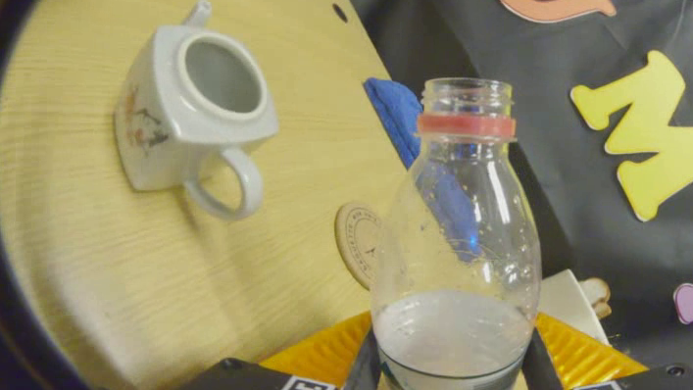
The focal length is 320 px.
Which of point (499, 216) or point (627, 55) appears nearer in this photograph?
point (499, 216)

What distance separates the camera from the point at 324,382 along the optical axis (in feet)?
0.292

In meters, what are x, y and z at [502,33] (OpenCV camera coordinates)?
(0.301, -0.390, 0.527)

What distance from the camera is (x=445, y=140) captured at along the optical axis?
0.095 metres

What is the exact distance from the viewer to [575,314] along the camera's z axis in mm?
341

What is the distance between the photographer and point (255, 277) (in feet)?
0.555

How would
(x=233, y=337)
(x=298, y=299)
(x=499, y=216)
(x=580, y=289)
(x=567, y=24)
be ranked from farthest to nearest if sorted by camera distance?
(x=567, y=24) > (x=580, y=289) > (x=298, y=299) > (x=233, y=337) > (x=499, y=216)

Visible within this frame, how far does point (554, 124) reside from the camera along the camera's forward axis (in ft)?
1.615

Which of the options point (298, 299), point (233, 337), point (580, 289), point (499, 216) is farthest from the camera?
point (580, 289)

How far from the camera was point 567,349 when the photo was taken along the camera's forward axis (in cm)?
8.3

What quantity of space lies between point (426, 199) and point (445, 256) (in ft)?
0.069

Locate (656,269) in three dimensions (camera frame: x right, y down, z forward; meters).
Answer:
(0.578, 0.192, 0.381)

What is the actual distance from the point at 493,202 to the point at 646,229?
23.67 inches

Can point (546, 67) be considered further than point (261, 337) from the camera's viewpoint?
Yes

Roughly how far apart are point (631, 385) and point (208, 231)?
192mm

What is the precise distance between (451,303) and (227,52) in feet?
0.523

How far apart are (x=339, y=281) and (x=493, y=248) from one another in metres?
0.149

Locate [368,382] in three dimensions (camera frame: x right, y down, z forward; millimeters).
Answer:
(1, 79, 101)

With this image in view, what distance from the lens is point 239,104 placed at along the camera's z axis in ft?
0.479

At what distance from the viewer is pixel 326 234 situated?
0.786ft

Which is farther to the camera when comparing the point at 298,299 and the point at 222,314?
the point at 298,299

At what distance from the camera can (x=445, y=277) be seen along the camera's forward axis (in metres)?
0.092

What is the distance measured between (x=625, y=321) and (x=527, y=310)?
0.648m
